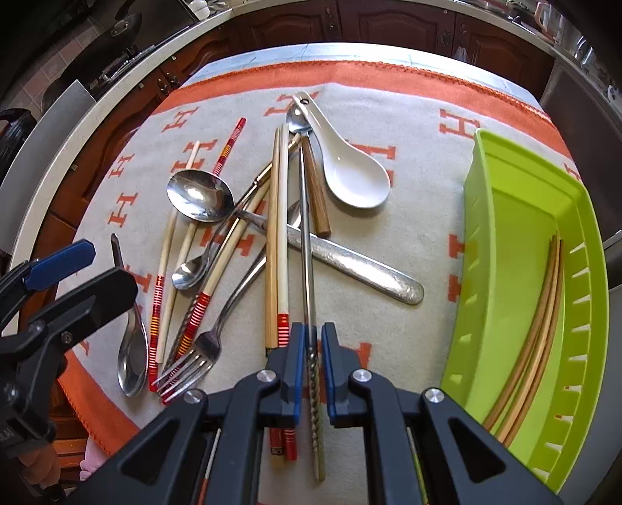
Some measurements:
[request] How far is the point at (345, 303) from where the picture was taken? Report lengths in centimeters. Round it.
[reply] 13 centimeters
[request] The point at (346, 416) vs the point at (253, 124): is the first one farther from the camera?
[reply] No
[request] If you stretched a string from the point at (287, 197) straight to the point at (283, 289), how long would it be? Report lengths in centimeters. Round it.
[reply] 7 centimeters
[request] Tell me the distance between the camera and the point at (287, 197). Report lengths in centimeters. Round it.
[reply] 16 centimeters
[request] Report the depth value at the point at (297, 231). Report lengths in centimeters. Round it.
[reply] 15 centimeters
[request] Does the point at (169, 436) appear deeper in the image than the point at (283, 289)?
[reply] No
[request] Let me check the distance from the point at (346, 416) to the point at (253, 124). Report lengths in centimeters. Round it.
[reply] 25 centimeters
